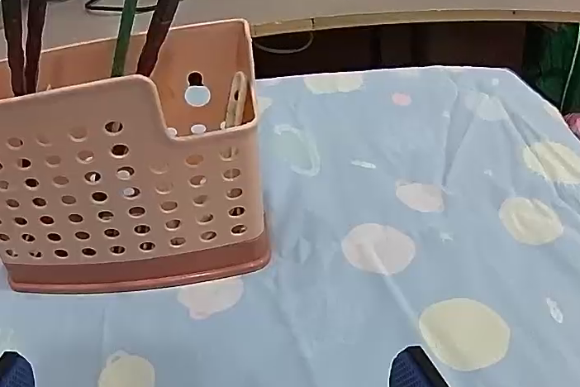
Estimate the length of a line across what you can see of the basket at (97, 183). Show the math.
Actual size ≈ 15.7 cm
Edges: (83, 43), (123, 290)
Size in the image = sqrt((123 - 83)^2 + (290 - 43)^2) = 250 px
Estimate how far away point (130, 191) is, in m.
0.28
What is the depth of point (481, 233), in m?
0.31
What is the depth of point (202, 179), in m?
0.28
